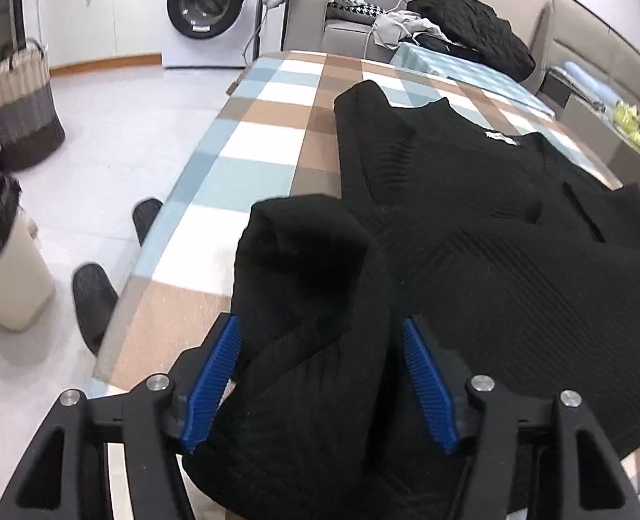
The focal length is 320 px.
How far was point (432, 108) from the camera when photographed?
37.4 cm

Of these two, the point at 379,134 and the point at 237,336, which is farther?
the point at 379,134

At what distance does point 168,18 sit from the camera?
4.807 ft

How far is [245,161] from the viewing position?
0.842ft

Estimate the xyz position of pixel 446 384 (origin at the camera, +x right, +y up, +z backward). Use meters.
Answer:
(0.034, -0.034, -0.078)

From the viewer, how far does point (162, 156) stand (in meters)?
1.087

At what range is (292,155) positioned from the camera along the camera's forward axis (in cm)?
27.0

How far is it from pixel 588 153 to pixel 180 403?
0.779m

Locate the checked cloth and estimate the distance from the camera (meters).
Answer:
(246, 139), 0.281 meters

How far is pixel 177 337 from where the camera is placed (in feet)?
0.495

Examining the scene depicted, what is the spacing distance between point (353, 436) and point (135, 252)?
857mm

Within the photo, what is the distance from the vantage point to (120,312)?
0.153m

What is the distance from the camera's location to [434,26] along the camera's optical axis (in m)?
1.272

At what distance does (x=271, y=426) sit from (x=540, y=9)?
3465mm

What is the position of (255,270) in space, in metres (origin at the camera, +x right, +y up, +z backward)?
(-0.032, -0.005, -0.157)

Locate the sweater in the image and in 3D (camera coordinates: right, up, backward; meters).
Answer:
[485, 232], at (0.110, 0.017, -0.192)

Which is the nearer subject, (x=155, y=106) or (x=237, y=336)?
(x=237, y=336)

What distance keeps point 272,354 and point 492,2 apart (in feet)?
10.179

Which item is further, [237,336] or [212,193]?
[212,193]
